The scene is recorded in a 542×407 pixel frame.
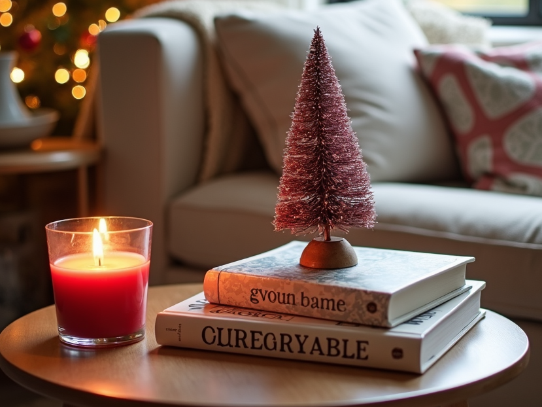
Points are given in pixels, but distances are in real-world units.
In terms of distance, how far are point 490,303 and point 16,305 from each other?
1.07m

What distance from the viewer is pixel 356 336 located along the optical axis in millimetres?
737

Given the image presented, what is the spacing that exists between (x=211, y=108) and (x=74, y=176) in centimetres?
51

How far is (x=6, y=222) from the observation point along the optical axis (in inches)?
72.7

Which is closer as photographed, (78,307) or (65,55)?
(78,307)

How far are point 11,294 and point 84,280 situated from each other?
111 cm

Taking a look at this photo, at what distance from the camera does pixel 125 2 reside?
2.41 m

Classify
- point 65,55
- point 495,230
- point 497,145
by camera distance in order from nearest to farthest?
point 495,230 < point 497,145 < point 65,55

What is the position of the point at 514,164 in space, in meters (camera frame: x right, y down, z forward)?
(0.50, -0.08, 1.62)

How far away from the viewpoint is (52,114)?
1.98 metres

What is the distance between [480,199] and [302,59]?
497 millimetres

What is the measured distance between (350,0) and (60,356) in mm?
2077

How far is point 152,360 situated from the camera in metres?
0.78

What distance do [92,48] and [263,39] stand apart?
33.6 inches

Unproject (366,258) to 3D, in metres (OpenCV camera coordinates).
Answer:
(0.10, 0.06, 0.87)

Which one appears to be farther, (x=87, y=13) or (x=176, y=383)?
(x=87, y=13)

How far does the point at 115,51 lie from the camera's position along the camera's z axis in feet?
5.81

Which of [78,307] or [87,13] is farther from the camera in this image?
[87,13]

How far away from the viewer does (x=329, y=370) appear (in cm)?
74

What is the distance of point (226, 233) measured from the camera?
166 centimetres

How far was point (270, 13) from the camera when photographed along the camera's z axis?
182 centimetres

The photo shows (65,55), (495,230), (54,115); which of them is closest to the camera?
(495,230)

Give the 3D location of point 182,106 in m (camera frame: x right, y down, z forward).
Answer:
(-0.20, -0.22, 1.79)
